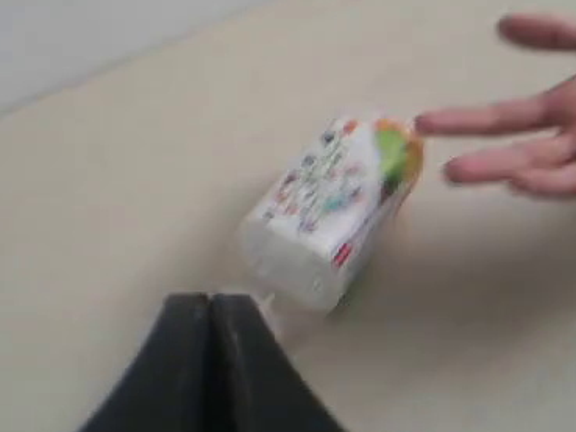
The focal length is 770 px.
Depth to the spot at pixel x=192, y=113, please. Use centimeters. Approximately 51.8 cm
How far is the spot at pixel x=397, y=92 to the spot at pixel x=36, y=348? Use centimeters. Approximately 28.9 cm
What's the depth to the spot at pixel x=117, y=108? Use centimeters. Approximately 52.1 cm
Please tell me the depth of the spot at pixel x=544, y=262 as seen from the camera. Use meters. Approximately 0.448 m
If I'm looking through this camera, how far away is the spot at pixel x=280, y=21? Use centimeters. Approximately 58.2 cm
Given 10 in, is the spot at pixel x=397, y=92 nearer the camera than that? No
